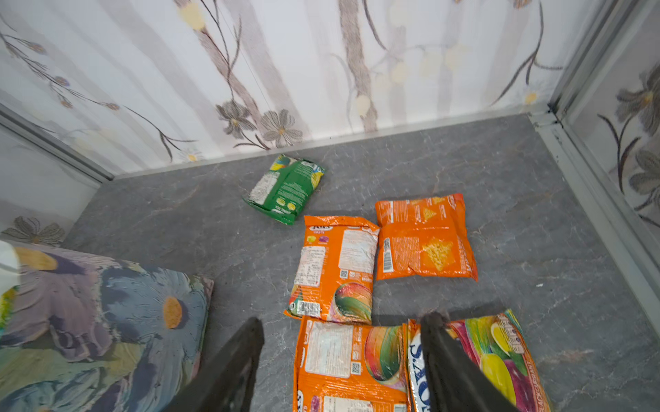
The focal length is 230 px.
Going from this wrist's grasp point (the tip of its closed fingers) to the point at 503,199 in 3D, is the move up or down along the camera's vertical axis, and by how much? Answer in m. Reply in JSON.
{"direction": "up", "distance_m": 0.047}

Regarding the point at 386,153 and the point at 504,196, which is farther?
the point at 386,153

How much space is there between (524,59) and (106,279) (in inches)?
26.59

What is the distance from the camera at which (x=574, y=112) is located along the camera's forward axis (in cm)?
45.0

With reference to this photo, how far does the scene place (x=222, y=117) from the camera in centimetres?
55.1

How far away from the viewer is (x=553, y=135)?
1.446ft

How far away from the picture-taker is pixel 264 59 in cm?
44.6

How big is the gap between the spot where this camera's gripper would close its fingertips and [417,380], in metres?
0.240

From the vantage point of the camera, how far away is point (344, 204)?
1.471 feet

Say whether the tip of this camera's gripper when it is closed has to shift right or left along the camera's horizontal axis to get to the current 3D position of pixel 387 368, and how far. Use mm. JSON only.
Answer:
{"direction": "right", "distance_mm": 59}

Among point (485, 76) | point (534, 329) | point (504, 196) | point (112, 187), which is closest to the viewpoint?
point (534, 329)

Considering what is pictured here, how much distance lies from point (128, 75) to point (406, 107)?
0.585m

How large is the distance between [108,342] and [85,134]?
65.7 cm

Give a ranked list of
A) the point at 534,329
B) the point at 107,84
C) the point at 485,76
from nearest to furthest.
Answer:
the point at 534,329 < the point at 485,76 < the point at 107,84

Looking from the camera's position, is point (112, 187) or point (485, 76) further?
point (112, 187)

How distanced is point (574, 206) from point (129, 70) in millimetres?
828

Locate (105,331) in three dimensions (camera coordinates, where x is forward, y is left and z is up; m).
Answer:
(0.205, 0.205, -0.110)

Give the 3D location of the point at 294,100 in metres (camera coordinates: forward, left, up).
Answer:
(0.510, 0.098, 0.200)

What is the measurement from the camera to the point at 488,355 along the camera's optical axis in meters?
0.261

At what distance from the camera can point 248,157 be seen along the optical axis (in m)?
0.588

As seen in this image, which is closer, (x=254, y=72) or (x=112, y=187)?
(x=254, y=72)

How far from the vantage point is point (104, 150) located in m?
0.642

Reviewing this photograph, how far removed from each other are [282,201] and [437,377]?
40.9cm

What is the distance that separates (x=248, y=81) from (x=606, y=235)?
64.5 cm

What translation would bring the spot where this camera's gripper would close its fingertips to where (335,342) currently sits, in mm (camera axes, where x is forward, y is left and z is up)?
(213, 4, -128)

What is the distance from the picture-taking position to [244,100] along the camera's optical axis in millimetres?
515

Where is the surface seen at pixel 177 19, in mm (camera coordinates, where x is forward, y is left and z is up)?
(399, 276, 286)
